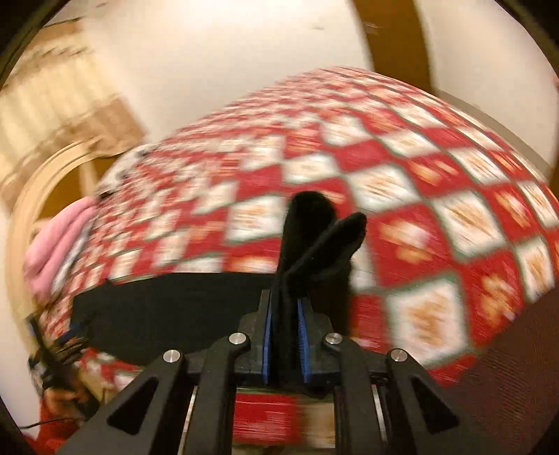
Is a red-and-white checked bedspread in the frame? (Y/N)
Y
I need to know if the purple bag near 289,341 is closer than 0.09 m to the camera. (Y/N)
I don't see any purple bag in this image.
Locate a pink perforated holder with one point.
No pink perforated holder in view, so I can't say.
What's the 3D distance the point at 152,202 to the point at 275,117 (m)? Answer in a sentence.
Between the point at 152,202 and the point at 275,117, the distance is 0.486 m.
